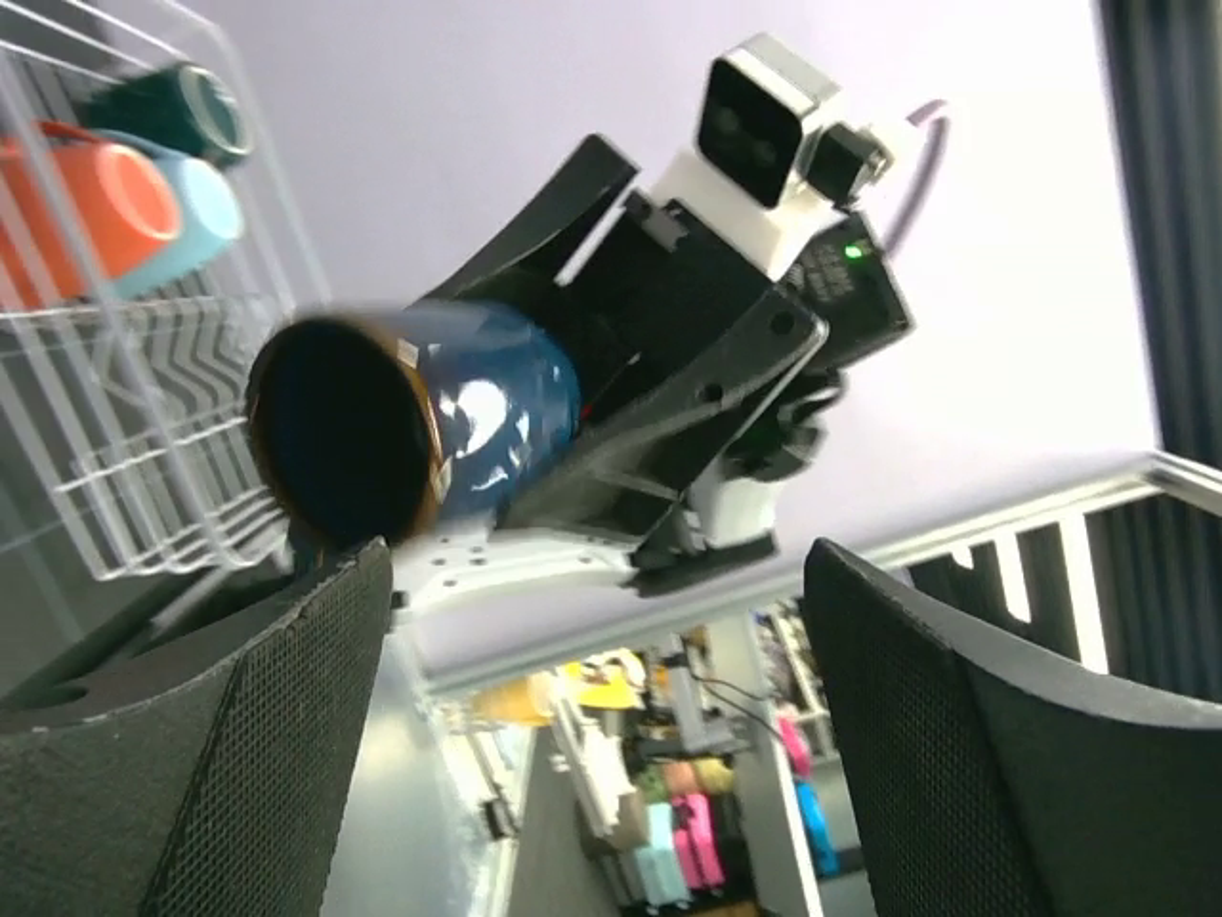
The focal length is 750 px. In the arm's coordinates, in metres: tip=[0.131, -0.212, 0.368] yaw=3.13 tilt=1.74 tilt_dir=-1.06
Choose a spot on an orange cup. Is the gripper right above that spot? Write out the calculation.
Orange cup: at (121, 195)
Spot straight below the gripper: left of the image
Offset right in the image ≈ -0.157 m (measured parallel to the ground, though from here the point appears right of the landing spot)
Offset up in the image ≈ 0.316 m
Image right, in the arm's axes = (cos(yaw), sin(yaw)) = (cos(3.13), sin(3.13)) = (-1.000, 0.012)
Image up, in the arm's axes = (-sin(yaw), cos(yaw)) = (-0.012, -1.000)
Move = offset right × image right + offset up × image up = -0.157 × (-1.000, 0.012) + 0.316 × (-0.012, -1.000) = (0.153, -0.318) m
New position = tip + move = (0.131, -0.212) + (0.153, -0.318) = (0.284, -0.530) m
Distance to move = √(0.153² + (-0.318)²) = 0.353 m
Lined up (within 0.02 m)? 0.353 ≥ 0.02, so no
